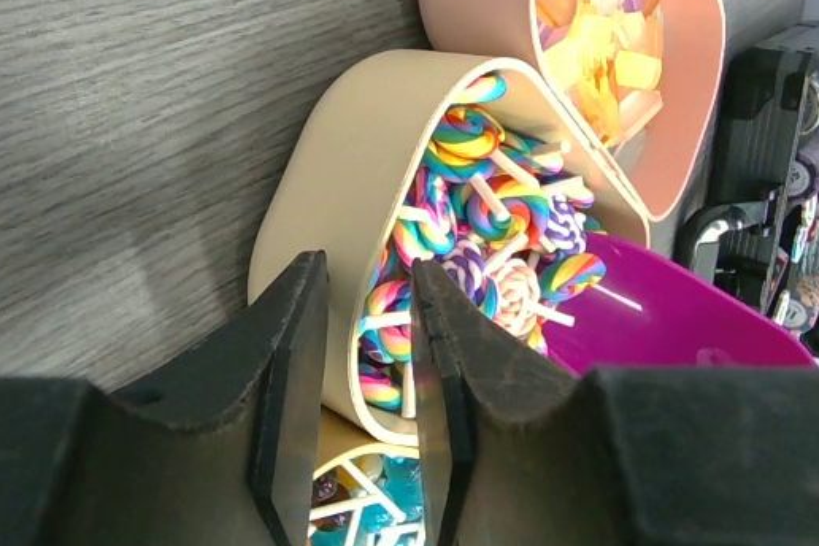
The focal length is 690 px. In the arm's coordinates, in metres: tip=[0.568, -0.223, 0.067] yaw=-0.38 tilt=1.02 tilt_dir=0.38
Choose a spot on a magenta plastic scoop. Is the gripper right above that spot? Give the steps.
Magenta plastic scoop: at (656, 319)
Where the gripper would land: (353, 260)
Gap right in the picture: about 0.155 m
Gap up in the picture: about -0.064 m
Picture right, in the arm's axes = (cos(yaw), sin(yaw)) = (cos(-0.38), sin(-0.38)) = (0.929, -0.371)
Picture up, in the arm's axes = (-sin(yaw), cos(yaw)) = (0.371, 0.929)
Move = gap right * picture right + gap up * picture up = 0.155 * (0.929, -0.371) + (-0.064) * (0.371, 0.929) = (0.120, -0.117) m
New position = tip + move = (0.568, -0.223) + (0.120, -0.117) = (0.688, -0.340) m
Length of the move = sqrt(0.120^2 + (-0.117)^2) = 0.168 m
Lined up (within 0.02 m)? 0.168 >= 0.02, so no
